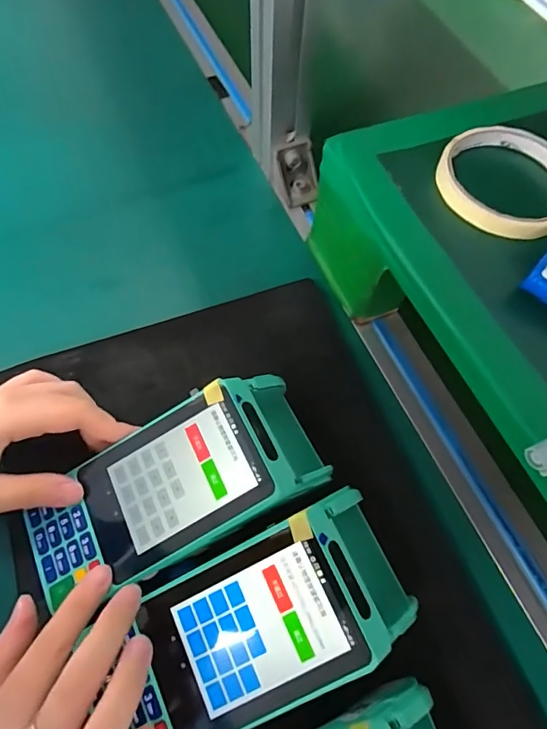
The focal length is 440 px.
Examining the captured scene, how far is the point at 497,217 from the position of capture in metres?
0.260

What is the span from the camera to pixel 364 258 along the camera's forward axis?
30.1 cm

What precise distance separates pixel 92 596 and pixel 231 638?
0.073 m

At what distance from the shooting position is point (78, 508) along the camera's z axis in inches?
9.91

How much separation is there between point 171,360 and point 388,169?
7.82 inches

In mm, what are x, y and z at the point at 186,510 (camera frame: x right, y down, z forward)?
(-47, 78, 240)

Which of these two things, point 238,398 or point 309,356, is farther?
point 309,356

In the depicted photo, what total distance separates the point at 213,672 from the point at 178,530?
0.069 meters

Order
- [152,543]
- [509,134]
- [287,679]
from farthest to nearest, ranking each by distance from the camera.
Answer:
[509,134] > [152,543] > [287,679]

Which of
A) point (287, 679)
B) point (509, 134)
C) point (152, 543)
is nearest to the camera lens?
point (287, 679)

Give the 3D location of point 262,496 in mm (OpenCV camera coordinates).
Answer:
(-6, 68, 231)

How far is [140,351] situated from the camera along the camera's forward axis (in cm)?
32.9

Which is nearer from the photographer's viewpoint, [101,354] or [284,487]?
[284,487]

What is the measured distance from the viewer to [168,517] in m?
0.241

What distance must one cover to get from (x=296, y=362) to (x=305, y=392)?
0.024m

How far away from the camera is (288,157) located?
392mm

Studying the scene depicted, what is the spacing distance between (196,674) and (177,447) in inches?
4.39

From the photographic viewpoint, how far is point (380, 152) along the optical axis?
28.7 cm

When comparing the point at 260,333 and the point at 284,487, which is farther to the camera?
the point at 260,333

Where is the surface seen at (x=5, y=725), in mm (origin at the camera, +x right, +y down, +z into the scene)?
(-111, 149, 186)

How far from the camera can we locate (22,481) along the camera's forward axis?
241 millimetres

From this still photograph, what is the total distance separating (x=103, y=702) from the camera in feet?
0.600

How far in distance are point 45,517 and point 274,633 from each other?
0.143m
